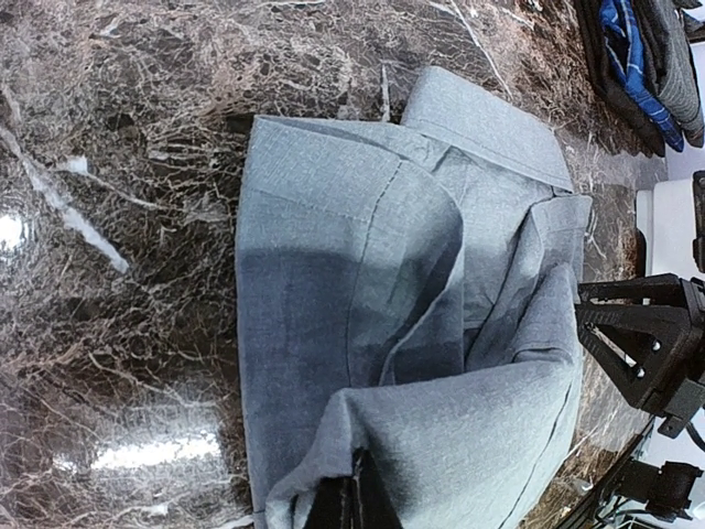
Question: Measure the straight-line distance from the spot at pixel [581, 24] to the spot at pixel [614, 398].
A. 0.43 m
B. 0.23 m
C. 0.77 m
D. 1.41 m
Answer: A. 0.43 m

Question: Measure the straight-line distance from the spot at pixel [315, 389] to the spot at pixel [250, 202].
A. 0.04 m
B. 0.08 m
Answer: B. 0.08 m

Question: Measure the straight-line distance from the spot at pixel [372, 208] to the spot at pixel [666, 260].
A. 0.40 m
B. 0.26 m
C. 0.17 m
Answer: A. 0.40 m

